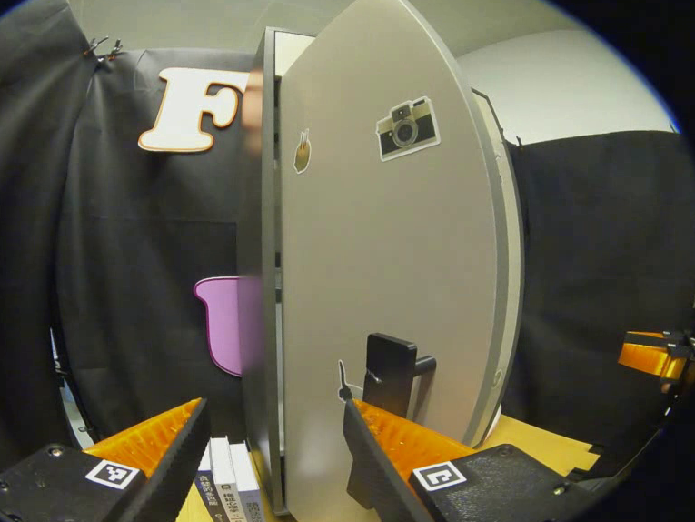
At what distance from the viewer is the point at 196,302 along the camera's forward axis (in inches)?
22.13

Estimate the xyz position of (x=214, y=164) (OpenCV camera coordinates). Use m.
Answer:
(-0.279, -0.248, 0.558)

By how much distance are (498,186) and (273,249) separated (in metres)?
0.236

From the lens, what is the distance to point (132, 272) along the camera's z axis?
48.2 cm

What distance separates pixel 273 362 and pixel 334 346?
0.110 metres

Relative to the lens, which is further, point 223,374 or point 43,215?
point 223,374

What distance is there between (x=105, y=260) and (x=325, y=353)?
1.729 ft

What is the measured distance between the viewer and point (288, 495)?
30.4 cm

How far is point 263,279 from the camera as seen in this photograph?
0.968ft

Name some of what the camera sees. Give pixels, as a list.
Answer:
- black handle (393,367)

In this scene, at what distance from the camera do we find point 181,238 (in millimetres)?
539

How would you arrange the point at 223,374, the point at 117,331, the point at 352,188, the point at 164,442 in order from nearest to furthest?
the point at 164,442
the point at 352,188
the point at 117,331
the point at 223,374

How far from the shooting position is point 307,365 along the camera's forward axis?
0.263m

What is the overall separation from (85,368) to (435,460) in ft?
2.208

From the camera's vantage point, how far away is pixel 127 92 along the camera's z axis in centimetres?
43.1

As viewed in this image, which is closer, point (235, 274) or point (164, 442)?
point (164, 442)

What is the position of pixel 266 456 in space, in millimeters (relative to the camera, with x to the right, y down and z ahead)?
(-95, 311, 309)

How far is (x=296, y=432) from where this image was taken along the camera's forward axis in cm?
28.3
